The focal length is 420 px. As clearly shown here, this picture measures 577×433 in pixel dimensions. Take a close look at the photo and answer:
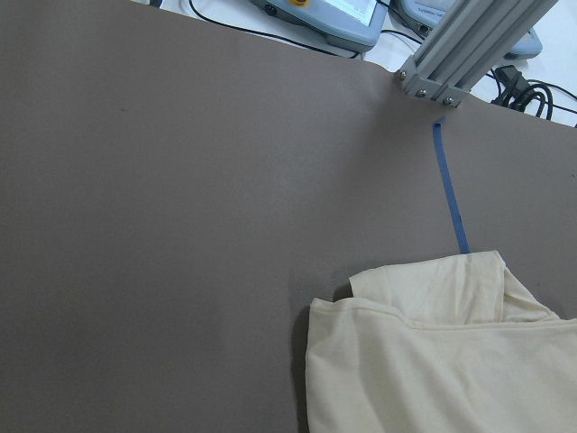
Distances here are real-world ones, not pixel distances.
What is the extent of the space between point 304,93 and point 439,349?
23.4 cm

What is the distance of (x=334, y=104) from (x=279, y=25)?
0.840 feet

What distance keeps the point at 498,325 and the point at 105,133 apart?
1.004 feet

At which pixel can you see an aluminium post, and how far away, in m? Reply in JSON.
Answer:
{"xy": [469, 45], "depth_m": 0.367}

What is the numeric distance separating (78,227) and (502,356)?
29.4 cm

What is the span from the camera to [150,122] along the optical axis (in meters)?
0.30

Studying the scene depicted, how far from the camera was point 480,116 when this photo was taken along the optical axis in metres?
0.45

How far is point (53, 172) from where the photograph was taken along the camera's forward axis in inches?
10.11

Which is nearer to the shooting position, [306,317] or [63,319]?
[63,319]

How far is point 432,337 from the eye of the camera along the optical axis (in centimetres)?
27.7

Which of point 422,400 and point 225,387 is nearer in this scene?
point 225,387

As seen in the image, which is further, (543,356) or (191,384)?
(543,356)

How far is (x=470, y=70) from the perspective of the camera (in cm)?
39.5

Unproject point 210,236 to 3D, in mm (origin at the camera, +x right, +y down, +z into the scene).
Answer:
(-51, 12, 274)

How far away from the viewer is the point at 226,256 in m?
0.27

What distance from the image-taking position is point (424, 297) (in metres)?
0.30

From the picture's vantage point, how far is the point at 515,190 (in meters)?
0.41

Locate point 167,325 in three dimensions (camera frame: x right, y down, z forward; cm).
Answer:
(-6.9, 6.1, 23.9)
